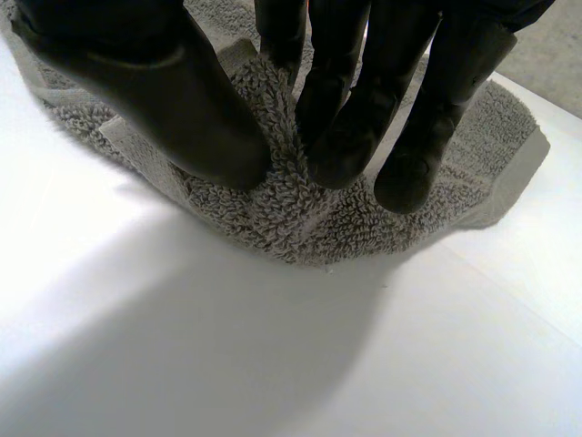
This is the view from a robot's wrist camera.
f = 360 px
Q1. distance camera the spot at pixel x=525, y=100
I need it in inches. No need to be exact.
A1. Somewhere near 21 in.

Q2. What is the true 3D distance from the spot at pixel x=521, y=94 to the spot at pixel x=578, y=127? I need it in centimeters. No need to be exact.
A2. Roughly 9 cm.

